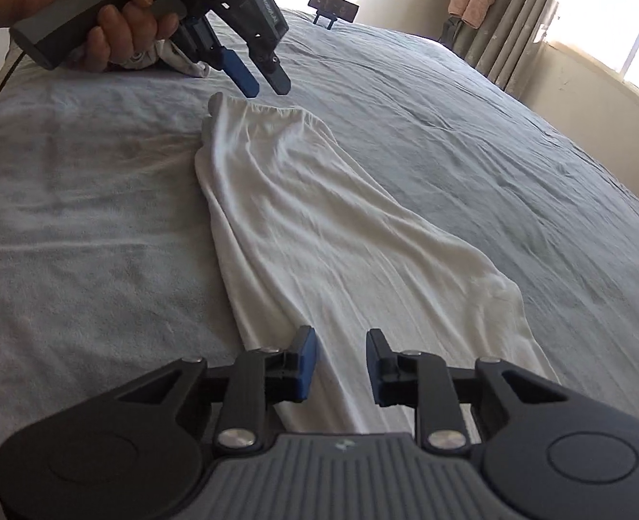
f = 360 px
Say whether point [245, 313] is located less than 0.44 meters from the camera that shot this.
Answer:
Yes
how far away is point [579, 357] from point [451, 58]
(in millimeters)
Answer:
1563 millimeters
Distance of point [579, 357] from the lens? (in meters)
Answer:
0.241 meters
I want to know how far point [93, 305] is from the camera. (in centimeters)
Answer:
15.3 centimeters
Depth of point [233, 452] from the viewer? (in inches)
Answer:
2.2 inches
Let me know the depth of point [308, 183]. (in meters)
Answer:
0.266 meters
